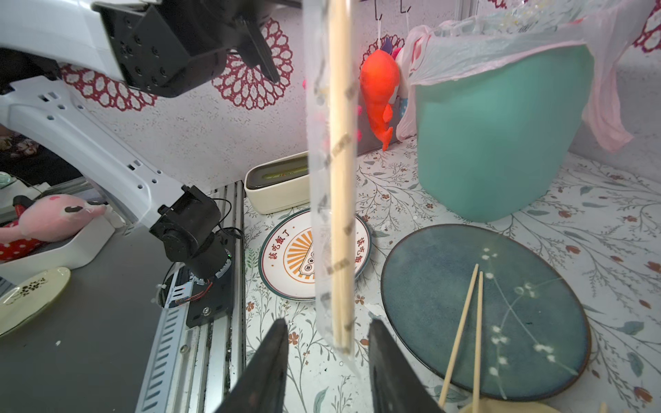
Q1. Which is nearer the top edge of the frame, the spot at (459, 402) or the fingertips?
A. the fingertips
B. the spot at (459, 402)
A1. A

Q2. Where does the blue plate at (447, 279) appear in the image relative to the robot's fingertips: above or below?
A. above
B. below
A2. A

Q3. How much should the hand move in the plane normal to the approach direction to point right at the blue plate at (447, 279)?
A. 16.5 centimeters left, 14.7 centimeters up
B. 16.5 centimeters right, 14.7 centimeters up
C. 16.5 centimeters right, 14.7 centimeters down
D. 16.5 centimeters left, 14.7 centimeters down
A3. C

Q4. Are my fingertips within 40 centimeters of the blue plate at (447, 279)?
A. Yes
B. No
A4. A

